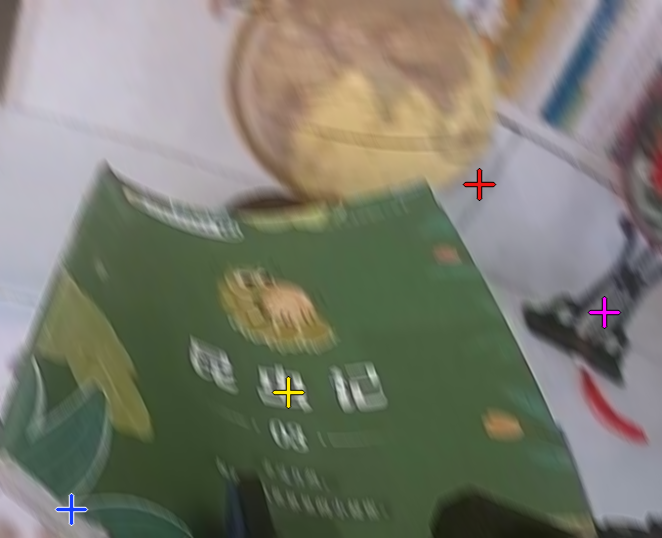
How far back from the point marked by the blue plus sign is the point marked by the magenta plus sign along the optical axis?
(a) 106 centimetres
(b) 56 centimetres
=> b
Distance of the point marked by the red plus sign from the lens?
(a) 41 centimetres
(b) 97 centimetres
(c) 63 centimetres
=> c
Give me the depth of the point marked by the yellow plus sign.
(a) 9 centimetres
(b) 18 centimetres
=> b
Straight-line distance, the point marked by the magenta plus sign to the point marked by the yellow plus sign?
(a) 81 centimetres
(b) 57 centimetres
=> b
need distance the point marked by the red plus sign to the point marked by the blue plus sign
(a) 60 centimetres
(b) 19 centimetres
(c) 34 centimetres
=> a
